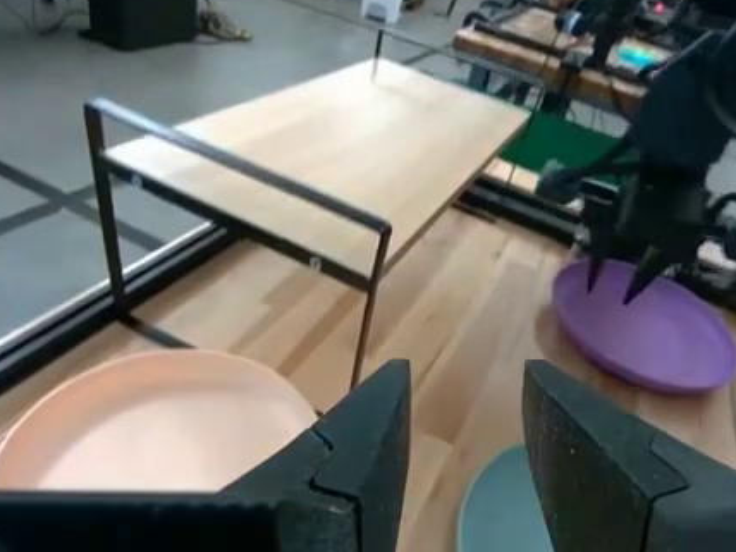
[request] distance from camera to the spot at (705, 18) in centimetres? Round it.
[reply] 35
[request] Estimate depth: the spot at (148, 167). Use centimetres. Round it.
[reply] 36
[request] What's the depth of the spot at (726, 251) in this frame in centimetres? Round it.
[reply] 40
[request] Which sits closer to the camera, the spot at (165, 78) or the spot at (343, 358), in this frame?
[reply] spot at (343, 358)
[request] How far does the camera sit from the spot at (387, 320) in centimetres? Round it.
[reply] 51
[request] Find the depth of the spot at (599, 110). Use centimetres. Round it.
[reply] 164
[request] In three-dimensional space, how far apart are the spot at (726, 251) and the spot at (705, 18) in centimetres? Round it.
[reply] 17
